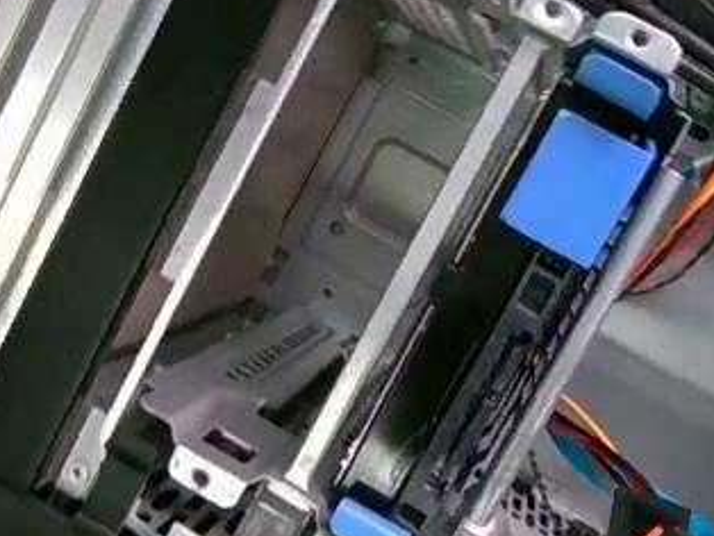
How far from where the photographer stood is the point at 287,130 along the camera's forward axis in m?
0.278

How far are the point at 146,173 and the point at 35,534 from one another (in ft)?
0.254

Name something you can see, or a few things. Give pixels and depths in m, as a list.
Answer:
- disk (501, 335): 0.187 m

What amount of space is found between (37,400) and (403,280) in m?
0.077

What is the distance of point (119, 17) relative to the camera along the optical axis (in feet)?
1.179

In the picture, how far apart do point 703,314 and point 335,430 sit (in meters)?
0.186

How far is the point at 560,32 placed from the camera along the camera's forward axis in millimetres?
174

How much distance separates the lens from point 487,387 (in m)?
0.189

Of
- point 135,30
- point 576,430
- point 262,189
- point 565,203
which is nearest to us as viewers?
point 565,203

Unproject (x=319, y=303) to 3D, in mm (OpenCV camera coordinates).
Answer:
(-14, 13, 348)

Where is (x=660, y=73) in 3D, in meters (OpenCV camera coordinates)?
(0.059, -0.038, 0.170)

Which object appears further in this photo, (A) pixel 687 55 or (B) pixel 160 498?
(A) pixel 687 55

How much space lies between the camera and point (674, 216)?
0.260 metres

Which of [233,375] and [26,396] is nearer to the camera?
[26,396]

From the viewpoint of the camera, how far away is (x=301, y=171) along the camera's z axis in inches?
12.63

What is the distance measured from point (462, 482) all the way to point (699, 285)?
17.1 cm

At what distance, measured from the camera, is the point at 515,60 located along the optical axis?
180 millimetres

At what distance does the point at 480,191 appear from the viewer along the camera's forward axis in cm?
19.0
